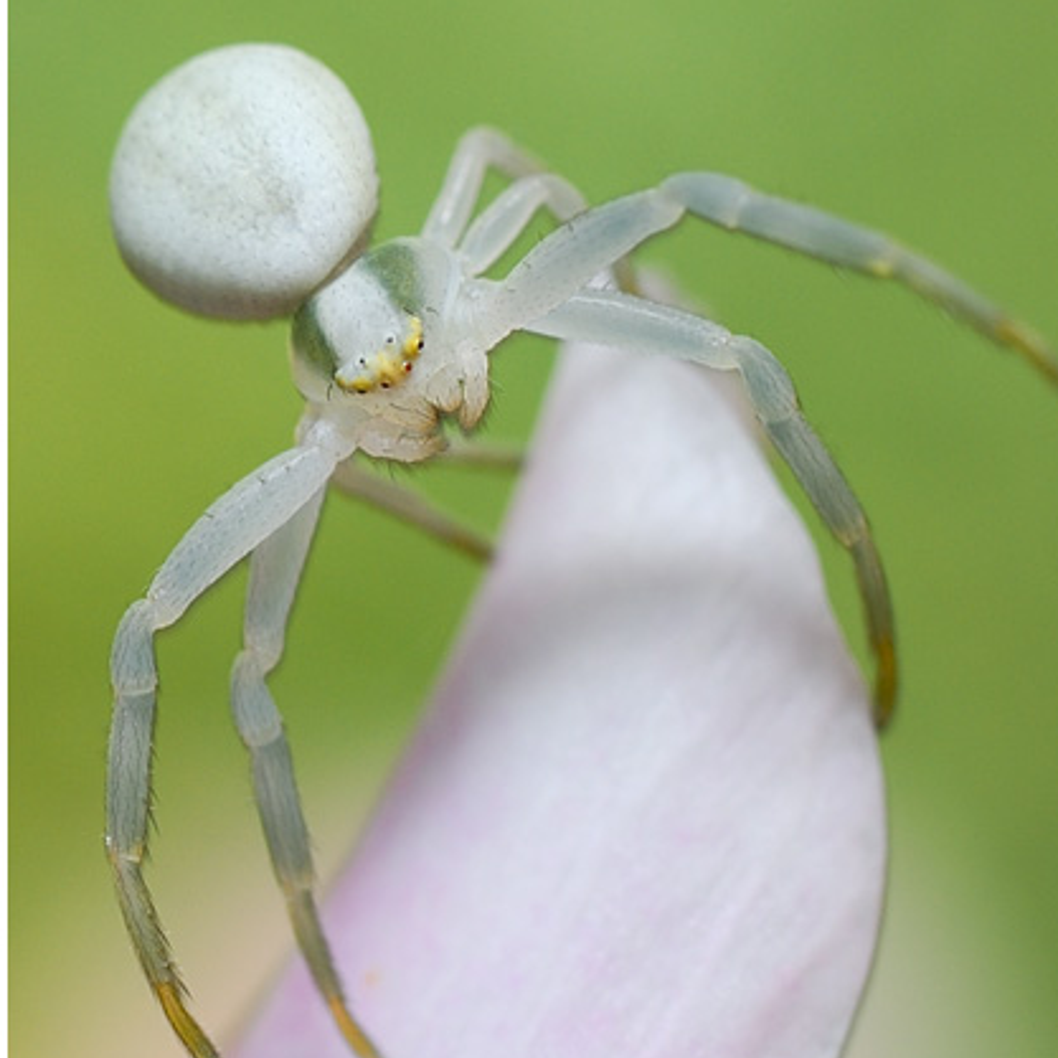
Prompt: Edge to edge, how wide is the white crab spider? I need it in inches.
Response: Roughly 0.6 inches

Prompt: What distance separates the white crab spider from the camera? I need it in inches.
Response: Roughly 2.3 inches

